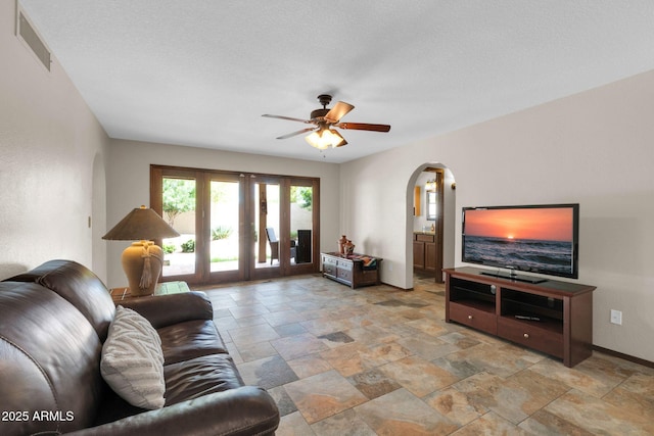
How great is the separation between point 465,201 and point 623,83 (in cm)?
183

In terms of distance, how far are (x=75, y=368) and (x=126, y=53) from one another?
7.26ft

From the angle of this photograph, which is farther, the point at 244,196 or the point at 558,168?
the point at 244,196

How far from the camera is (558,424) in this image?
1.83 m

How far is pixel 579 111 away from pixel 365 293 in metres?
3.53

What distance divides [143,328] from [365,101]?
2.74 metres

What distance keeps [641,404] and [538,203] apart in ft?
6.13

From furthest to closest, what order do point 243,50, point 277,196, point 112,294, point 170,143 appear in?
point 277,196 → point 170,143 → point 112,294 → point 243,50

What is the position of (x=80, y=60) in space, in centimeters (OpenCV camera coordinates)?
(-192, -123, 237)

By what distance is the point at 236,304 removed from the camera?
4.29 metres

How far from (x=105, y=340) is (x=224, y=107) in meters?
2.66

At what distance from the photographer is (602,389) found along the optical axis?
7.20 ft

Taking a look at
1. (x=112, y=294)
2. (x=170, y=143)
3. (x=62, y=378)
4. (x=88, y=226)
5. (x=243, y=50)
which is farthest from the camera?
(x=170, y=143)

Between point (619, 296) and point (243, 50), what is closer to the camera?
point (243, 50)

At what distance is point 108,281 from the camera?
4.69 meters

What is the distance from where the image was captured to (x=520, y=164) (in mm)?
3412

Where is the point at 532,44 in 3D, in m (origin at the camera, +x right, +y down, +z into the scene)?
(1.45, -1.22, 2.13)

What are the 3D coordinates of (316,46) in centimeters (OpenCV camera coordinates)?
(-8, -122, 215)

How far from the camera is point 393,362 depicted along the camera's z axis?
2.58 metres

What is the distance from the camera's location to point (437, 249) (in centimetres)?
581

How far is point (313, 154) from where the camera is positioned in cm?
580

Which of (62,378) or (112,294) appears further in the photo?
(112,294)

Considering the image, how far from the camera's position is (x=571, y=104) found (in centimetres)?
298
